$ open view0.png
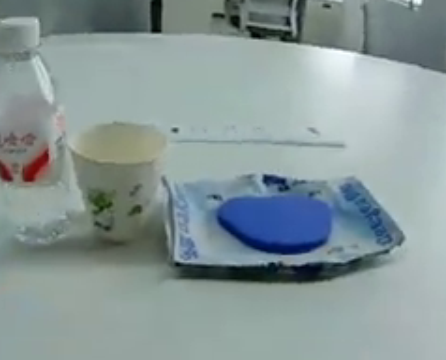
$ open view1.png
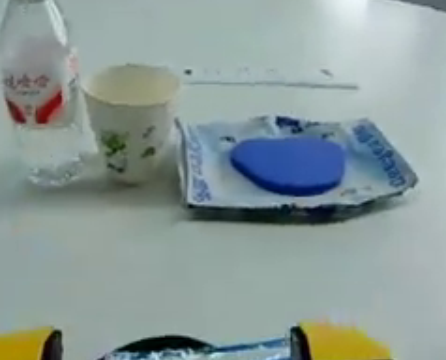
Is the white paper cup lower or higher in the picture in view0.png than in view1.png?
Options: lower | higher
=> lower
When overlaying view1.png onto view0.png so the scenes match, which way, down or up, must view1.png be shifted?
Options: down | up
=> down
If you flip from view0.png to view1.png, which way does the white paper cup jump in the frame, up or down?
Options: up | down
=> up
